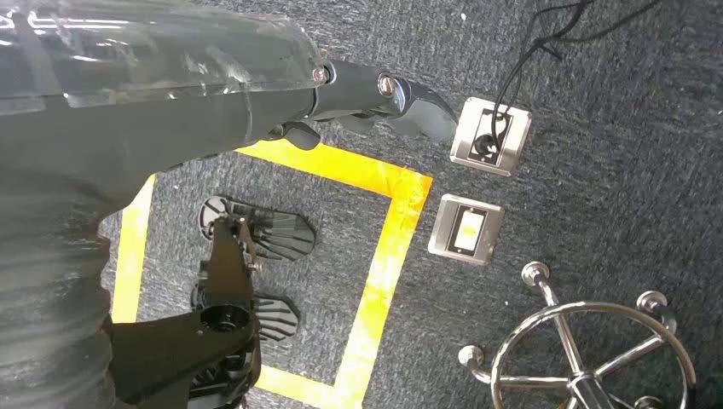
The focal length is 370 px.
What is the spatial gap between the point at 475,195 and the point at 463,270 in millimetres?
147

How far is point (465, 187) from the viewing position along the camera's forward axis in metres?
0.672

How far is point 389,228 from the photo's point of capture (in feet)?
2.314

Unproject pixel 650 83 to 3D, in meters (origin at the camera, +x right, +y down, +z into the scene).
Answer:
(0.478, -0.196, 0.604)

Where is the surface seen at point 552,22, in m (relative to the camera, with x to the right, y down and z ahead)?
(0.317, -0.298, 0.605)

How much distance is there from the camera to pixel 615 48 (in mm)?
600

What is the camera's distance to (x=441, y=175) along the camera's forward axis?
673 mm

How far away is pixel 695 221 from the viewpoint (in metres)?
0.635

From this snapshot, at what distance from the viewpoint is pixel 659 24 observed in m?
0.588

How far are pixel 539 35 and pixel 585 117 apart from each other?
16.0 cm

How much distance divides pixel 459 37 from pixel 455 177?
24.2 centimetres

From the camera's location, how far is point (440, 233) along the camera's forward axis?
694mm

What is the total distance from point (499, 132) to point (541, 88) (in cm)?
10.0

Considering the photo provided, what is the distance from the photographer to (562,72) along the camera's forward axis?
2.021ft

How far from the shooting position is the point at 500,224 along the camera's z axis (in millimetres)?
677

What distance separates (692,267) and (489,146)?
42.3cm

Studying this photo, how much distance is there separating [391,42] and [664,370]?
799 mm

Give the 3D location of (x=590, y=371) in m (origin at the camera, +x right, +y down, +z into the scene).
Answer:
(0.379, 0.282, 0.605)
